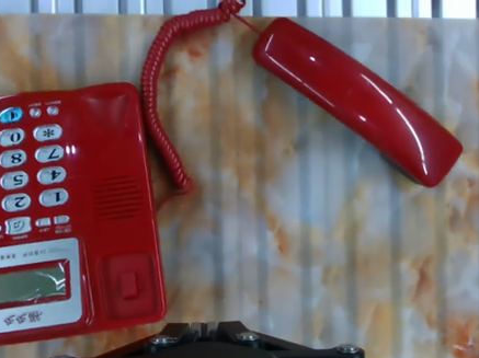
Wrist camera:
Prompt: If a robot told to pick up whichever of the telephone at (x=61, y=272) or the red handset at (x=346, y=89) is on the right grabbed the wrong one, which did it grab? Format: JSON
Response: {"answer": "the telephone"}

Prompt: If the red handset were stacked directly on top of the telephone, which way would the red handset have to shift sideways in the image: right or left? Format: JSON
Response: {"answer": "left"}

